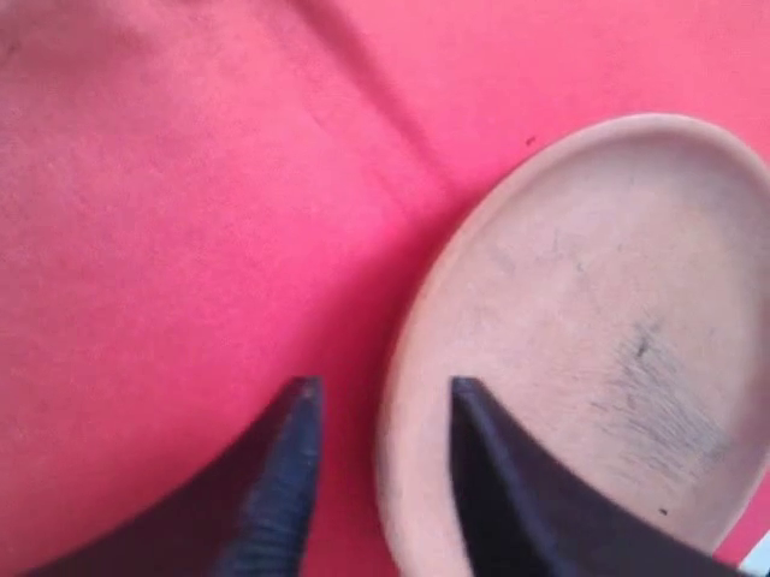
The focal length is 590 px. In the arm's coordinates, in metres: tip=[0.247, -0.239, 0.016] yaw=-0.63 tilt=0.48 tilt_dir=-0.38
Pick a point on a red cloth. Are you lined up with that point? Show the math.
Red cloth: pixel (157, 215)
Spot straight below the gripper: (344, 374)
Error right in the image ≈ -0.038 m
Error up in the image ≈ 0.040 m
Image right, in the arm's axes = (cos(yaw), sin(yaw)) = (cos(-0.63), sin(-0.63)) = (0.808, -0.589)
Image up, in the arm's axes = (-sin(yaw), cos(yaw)) = (0.589, 0.808)
Move = error right × image right + error up × image up = -0.038 × (0.808, -0.589) + 0.040 × (0.589, 0.808) = (-0.007, 0.055) m
Target = tip + move = (0.247, -0.239) + (-0.007, 0.055) = (0.240, -0.184) m
Length of the move = √((-0.007)² + 0.055²) = 0.055 m
Lined up (within 0.02 m)? 0.055 ≥ 0.02, so no
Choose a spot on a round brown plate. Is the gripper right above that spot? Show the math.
Round brown plate: pixel (579, 349)
Spot straight below the gripper: (344, 374)
Error right in the image ≈ 0.061 m
Error up in the image ≈ 0.000 m
Image right, in the arm's axes = (cos(yaw), sin(yaw)) = (cos(-0.63), sin(-0.63)) = (0.808, -0.589)
Image up, in the arm's axes = (-sin(yaw), cos(yaw)) = (0.589, 0.808)
Move = error right × image right + error up × image up = 0.061 × (0.808, -0.589) + 0.000 × (0.589, 0.808) = (0.049, -0.036) m
Target = tip + move = (0.247, -0.239) + (0.049, -0.036) = (0.296, -0.275) m
Length of the move = √(0.049² + (-0.036)²) = 0.061 m
Lined up (within 0.02 m)? 0.061 ≥ 0.02, so no
